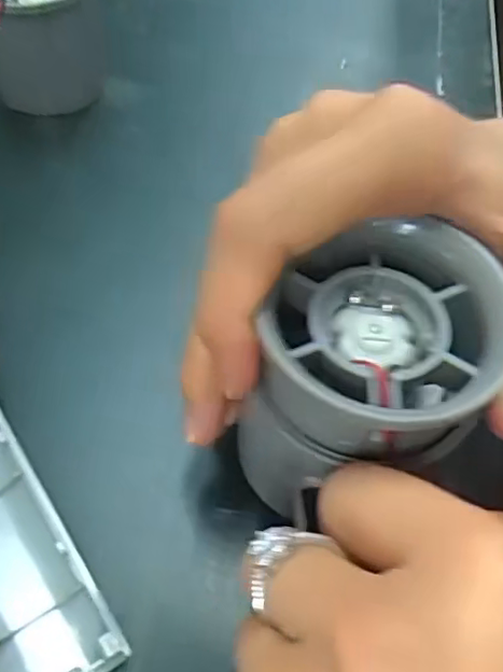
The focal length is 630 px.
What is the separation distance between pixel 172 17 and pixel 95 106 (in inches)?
3.39

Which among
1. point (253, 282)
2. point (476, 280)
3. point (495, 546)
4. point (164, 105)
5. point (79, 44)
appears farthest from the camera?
point (164, 105)

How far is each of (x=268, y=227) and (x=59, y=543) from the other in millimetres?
97

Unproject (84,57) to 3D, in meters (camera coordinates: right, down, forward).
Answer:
(-0.076, -0.126, 0.288)

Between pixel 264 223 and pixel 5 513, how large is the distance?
108mm

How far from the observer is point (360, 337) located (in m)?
0.141

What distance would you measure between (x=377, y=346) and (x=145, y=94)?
0.226 meters

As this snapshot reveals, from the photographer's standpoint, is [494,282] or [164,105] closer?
[494,282]

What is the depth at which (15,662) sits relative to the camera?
0.152 metres

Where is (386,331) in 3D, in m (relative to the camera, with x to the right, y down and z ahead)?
(0.030, -0.001, 0.142)

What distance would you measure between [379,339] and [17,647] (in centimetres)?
11.7

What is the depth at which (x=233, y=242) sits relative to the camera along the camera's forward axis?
12.6 cm

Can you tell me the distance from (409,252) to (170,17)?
26.2 centimetres

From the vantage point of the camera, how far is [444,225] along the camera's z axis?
149 millimetres

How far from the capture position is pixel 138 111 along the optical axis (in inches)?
12.20

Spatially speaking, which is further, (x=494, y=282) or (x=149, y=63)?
(x=149, y=63)

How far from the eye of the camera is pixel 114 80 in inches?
12.09

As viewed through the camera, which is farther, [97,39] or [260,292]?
[97,39]

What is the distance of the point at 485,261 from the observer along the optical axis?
14.4 centimetres

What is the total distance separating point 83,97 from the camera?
296 mm

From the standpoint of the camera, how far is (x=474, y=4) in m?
0.365

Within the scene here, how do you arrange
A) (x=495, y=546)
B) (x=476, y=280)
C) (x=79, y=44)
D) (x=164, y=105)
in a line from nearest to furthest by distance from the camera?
(x=495, y=546) → (x=476, y=280) → (x=79, y=44) → (x=164, y=105)

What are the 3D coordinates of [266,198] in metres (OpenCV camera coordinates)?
(0.003, -0.027, 0.128)
